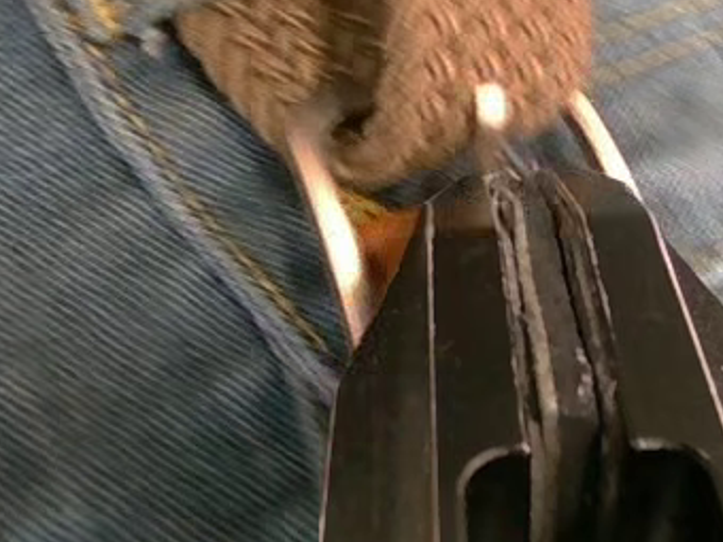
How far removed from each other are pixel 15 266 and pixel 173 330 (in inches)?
0.88

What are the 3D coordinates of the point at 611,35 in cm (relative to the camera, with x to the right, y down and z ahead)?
(4.1, -3.9, 13.2)

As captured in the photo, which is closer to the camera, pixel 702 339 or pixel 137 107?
pixel 702 339

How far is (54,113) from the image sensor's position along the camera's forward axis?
119 mm

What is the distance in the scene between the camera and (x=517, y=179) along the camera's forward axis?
87 mm

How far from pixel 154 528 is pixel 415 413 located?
2.19 inches

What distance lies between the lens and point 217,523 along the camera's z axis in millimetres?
105

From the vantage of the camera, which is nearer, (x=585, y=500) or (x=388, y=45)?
(x=585, y=500)

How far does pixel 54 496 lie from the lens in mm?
108

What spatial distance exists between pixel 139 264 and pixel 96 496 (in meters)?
0.029

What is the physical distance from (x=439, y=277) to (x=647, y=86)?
0.075m

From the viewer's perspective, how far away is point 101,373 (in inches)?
4.33

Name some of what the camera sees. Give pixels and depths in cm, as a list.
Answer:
- silver buckle (322, 192): 10.5 cm

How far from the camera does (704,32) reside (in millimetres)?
132

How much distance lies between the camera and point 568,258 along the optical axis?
0.073 m

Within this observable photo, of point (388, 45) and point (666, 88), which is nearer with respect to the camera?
point (388, 45)

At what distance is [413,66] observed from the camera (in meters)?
0.093

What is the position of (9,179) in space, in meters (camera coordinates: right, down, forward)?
(-0.047, -0.013, 0.117)
